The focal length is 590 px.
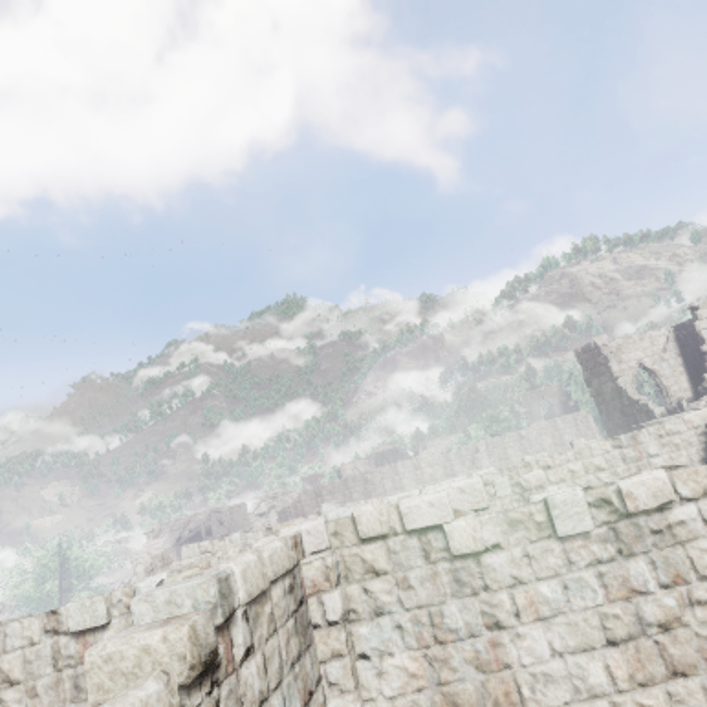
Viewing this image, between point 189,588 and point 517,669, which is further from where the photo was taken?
point 517,669

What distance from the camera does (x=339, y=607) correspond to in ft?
22.9

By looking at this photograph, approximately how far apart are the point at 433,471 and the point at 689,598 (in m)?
49.0

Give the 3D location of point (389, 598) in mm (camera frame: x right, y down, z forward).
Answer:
(434, 2923, 7224)

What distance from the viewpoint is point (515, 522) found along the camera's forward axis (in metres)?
7.10

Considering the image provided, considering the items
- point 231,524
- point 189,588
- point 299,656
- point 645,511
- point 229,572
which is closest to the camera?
point 189,588

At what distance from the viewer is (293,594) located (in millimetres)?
6722

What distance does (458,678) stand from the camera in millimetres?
6911

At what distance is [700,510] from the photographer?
22.2 feet

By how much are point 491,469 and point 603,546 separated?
398 inches

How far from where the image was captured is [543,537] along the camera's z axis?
23.0 feet

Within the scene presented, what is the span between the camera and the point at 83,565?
67670 mm

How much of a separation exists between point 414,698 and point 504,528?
2156mm

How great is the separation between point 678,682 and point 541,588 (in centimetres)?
160

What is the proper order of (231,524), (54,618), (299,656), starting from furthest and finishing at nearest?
(231,524), (54,618), (299,656)

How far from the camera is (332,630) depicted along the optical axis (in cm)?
699

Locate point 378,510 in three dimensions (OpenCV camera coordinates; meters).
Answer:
(0.31, 1.93, 7.36)

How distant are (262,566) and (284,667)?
3.24ft

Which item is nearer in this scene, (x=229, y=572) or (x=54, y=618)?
(x=229, y=572)

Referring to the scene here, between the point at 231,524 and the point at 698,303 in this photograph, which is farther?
the point at 231,524

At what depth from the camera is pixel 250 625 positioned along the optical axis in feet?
18.1

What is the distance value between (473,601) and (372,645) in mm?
1299

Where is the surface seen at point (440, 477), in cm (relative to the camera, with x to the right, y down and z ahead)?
(801, 1133, 5450)
